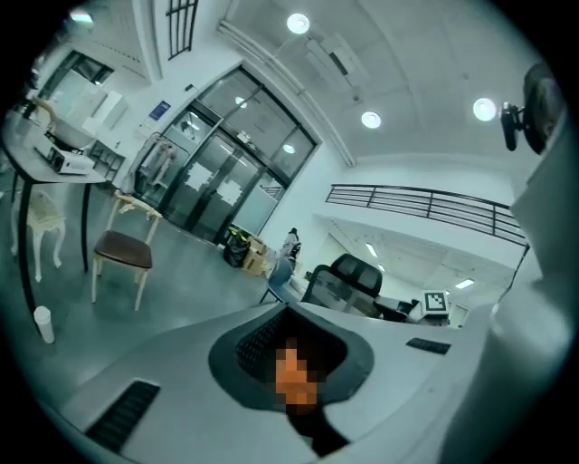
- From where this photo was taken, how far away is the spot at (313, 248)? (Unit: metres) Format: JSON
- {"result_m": 4.80}
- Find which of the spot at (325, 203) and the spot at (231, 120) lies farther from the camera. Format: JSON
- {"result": "spot at (325, 203)"}
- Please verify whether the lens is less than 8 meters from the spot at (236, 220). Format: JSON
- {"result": true}
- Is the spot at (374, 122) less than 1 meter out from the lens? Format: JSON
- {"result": false}
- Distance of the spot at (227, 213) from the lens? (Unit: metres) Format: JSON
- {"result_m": 3.25}
